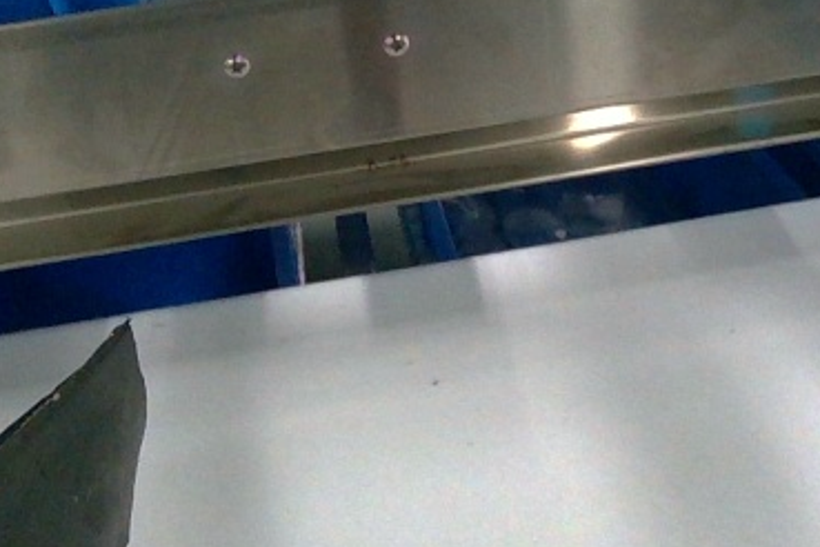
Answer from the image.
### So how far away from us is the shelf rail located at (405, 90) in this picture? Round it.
0.32 meters

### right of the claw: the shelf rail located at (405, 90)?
no

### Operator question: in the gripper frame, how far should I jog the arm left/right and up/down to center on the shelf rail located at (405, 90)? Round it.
left: 0.01 meters; down: 0.07 meters

